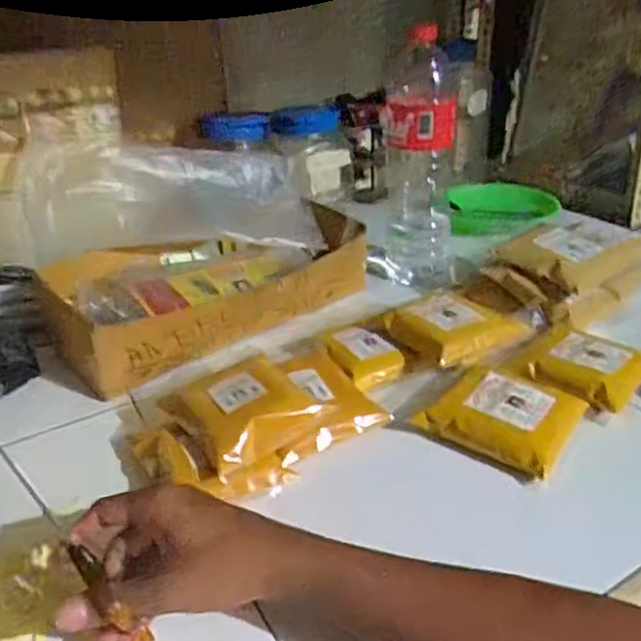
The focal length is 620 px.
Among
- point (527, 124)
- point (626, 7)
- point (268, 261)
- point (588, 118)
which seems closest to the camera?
point (268, 261)

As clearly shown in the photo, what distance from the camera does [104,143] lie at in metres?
0.74

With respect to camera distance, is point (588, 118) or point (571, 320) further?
point (588, 118)

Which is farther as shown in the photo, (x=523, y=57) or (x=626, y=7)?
(x=523, y=57)

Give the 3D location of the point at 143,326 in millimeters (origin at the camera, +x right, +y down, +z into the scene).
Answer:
(-173, 6, 610)

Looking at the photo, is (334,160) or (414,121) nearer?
(414,121)

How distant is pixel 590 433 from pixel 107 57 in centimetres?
66.1

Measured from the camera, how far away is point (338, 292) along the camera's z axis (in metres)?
0.78

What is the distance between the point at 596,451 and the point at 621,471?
0.99 inches

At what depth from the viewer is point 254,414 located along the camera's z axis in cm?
49.8

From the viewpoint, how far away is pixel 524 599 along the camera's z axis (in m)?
0.37

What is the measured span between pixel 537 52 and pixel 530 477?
0.88 m

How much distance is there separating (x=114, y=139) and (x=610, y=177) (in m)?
0.77

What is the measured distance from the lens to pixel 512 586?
0.37m

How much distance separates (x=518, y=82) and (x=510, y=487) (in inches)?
34.62

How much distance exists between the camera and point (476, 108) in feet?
3.65

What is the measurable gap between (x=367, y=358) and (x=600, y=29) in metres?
0.74

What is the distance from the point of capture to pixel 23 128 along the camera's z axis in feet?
2.34

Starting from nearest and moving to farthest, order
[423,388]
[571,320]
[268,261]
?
1. [423,388]
2. [571,320]
3. [268,261]

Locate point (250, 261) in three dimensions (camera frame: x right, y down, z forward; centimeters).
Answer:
(-8.7, -7.3, 77.3)

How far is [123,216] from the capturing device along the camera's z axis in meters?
0.74

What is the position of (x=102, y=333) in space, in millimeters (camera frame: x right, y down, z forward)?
(-208, 12, 595)

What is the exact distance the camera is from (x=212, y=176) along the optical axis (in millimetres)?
808
